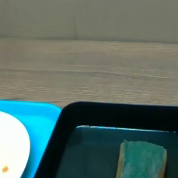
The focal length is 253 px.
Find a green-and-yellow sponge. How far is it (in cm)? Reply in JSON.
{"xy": [141, 163], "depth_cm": 27.0}
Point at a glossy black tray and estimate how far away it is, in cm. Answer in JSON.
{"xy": [132, 123], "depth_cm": 35.1}
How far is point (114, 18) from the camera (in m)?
0.616
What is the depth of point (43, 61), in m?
0.545
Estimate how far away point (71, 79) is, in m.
0.481
